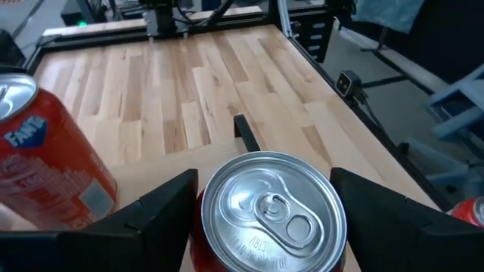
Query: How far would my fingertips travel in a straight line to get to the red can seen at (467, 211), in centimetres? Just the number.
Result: 27.7
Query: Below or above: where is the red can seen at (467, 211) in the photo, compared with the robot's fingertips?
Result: below
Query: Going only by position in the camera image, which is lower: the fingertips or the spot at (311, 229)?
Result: the spot at (311, 229)
